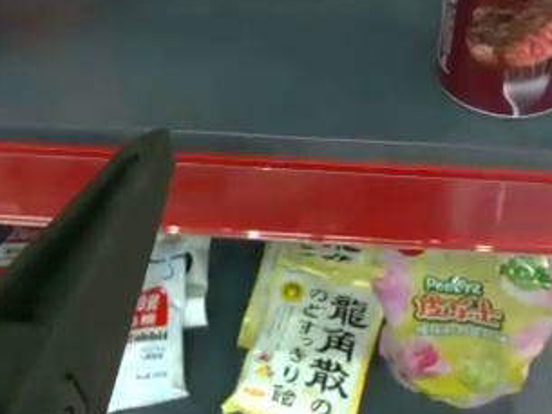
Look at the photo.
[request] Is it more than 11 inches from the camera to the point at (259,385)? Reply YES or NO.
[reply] YES.
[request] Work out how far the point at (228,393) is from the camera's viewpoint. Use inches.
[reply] Approximately 24.8 inches.
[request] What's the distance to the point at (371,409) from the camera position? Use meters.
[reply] Approximately 0.601 meters.
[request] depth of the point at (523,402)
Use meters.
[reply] Approximately 0.586 meters.
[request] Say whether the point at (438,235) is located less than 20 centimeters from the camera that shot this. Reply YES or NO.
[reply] NO.
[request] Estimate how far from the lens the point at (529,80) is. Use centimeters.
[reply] Approximately 24.3 centimeters.
